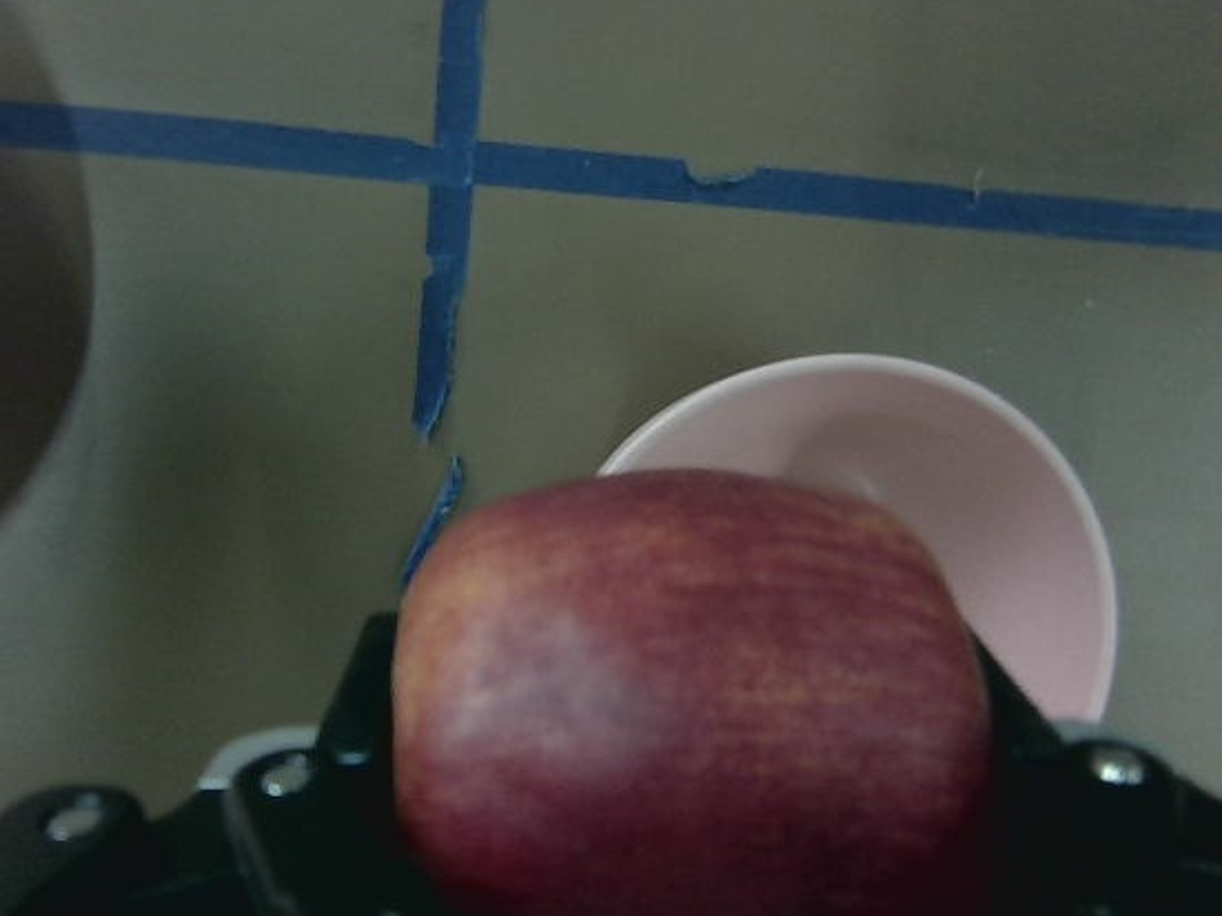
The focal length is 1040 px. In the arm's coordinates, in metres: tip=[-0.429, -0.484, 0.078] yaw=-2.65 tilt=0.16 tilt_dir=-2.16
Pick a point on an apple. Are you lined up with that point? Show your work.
Apple: pixel (693, 721)
Spot straight below the gripper: (660, 665)
Error right in the image ≈ -0.005 m, ignoring height (the point only appears right of the landing spot because of the viewpoint)
Error up in the image ≈ 0.010 m, ignoring height (the point only appears below the landing spot because of the viewpoint)
Image right, in the arm's axes = (cos(yaw), sin(yaw)) = (cos(-2.65), sin(-2.65)) = (-0.882, -0.472)
Image up, in the arm's axes = (-sin(yaw), cos(yaw)) = (0.472, -0.882)
Move = error right × image right + error up × image up = -0.005 × (-0.882, -0.472) + 0.010 × (0.472, -0.882) = (0.009, -0.006) m
Target = tip + move = (-0.429, -0.484) + (0.009, -0.006) = (-0.420, -0.490) m
Length of the move = √(0.009² + (-0.006)²) = 0.011 m
Lined up (within 0.02 m)? 0.011 < 0.02, so yes
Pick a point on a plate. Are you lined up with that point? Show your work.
Plate: pixel (901, 433)
Spot straight below the gripper: (660, 665)
Error right in the image ≈ 0.068 m
Error up in the image ≈ 0.024 m
Image right, in the arm's axes = (cos(yaw), sin(yaw)) = (cos(-2.65), sin(-2.65)) = (-0.882, -0.472)
Image up, in the arm's axes = (-sin(yaw), cos(yaw)) = (0.472, -0.882)
Move = error right × image right + error up × image up = 0.068 × (-0.882, -0.472) + 0.024 × (0.472, -0.882) = (-0.049, -0.053) m
Target = tip + move = (-0.429, -0.484) + (-0.049, -0.053) = (-0.478, -0.537) m
Length of the move = √((-0.049)² + (-0.053)²) = 0.072 m
Lined up (within 0.02 m)? 0.072 ≥ 0.02, so no
